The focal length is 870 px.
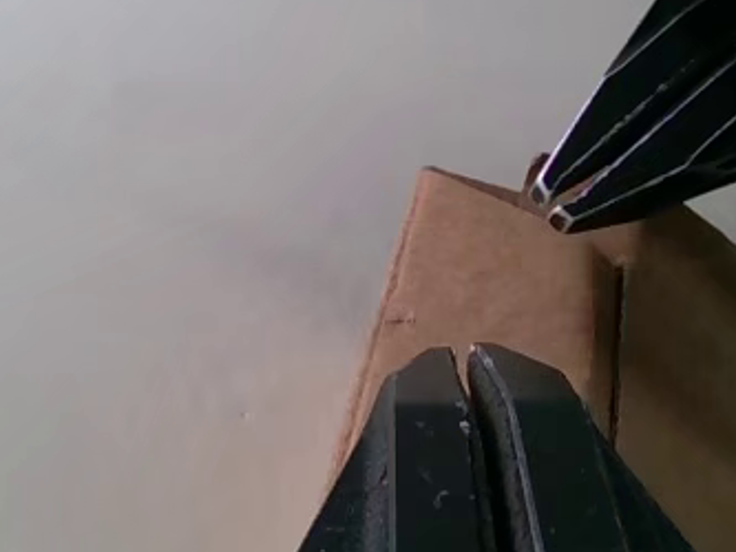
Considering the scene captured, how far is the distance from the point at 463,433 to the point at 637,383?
60mm

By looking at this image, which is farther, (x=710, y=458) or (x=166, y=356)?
(x=166, y=356)

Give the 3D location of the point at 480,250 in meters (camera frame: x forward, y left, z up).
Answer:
(0.131, -0.017, 0.004)

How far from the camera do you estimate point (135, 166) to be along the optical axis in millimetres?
224

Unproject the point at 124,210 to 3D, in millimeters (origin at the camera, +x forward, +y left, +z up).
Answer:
(215, 59, 16)

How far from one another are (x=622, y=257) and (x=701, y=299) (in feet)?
0.05

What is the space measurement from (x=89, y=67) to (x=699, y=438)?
191mm

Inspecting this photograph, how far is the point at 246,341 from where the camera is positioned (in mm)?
199

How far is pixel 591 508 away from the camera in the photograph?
0.210ft

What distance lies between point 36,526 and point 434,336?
0.09m

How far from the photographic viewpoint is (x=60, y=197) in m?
0.21

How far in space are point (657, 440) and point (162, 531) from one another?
0.314 ft

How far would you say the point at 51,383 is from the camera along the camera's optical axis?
0.595 ft

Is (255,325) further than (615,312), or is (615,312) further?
(255,325)

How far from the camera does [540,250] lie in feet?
0.43

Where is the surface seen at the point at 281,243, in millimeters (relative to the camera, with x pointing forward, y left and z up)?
(219, 22, 8)

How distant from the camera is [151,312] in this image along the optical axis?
0.20m

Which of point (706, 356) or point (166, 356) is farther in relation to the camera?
point (166, 356)

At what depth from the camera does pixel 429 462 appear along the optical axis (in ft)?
0.22

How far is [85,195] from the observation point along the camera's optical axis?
215 mm

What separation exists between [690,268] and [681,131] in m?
0.02
